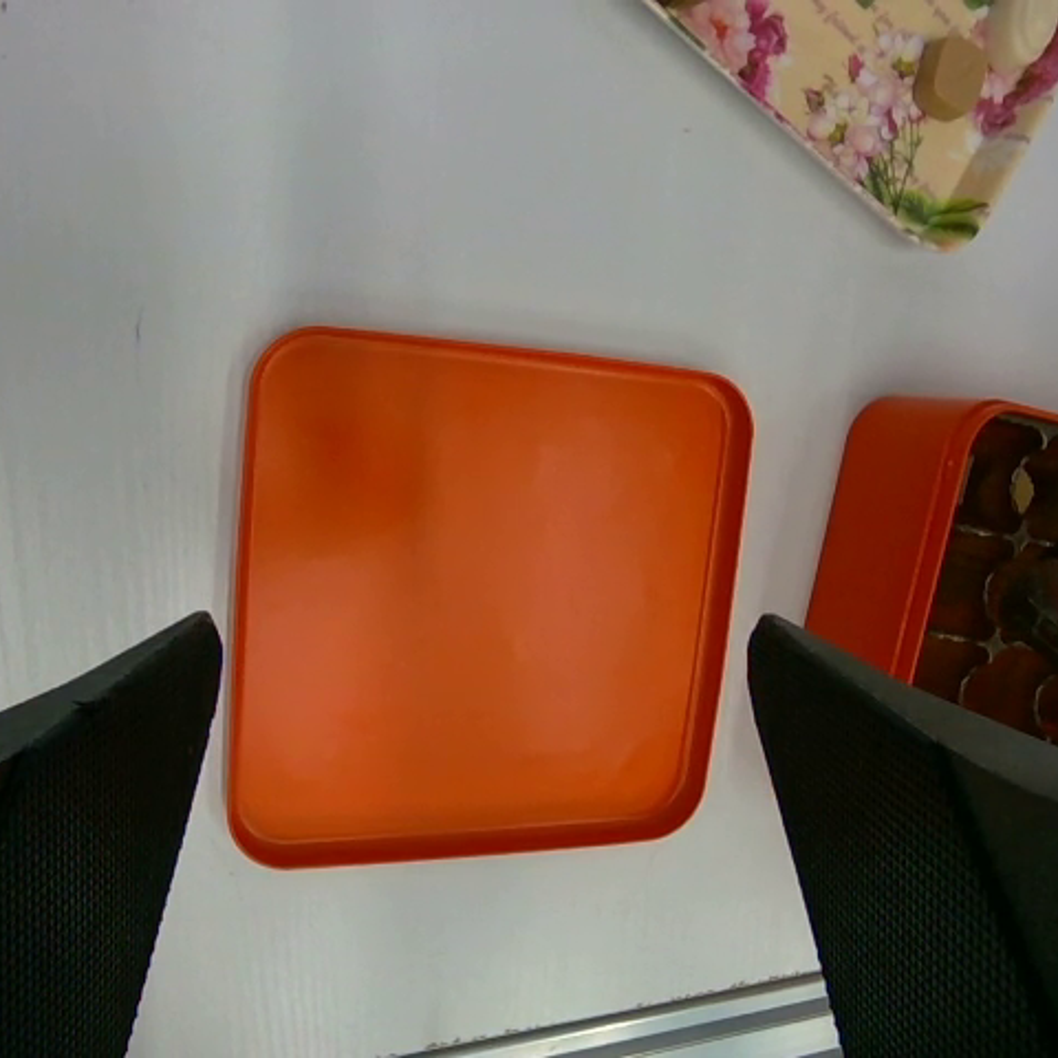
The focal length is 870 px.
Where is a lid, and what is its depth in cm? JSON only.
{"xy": [459, 441], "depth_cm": 30.2}
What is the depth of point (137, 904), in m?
0.115
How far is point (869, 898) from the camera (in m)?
0.104
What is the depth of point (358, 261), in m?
0.281
